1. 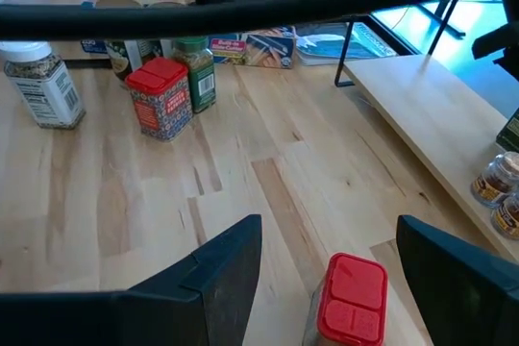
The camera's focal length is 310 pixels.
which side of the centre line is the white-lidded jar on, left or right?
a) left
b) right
a

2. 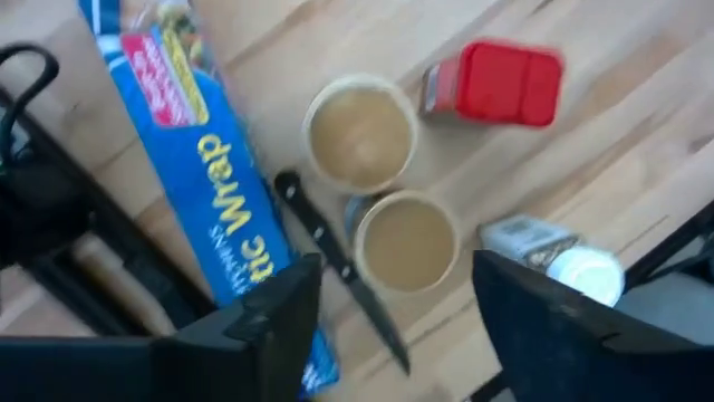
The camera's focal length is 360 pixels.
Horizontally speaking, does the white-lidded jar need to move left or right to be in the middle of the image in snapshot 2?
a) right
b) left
b

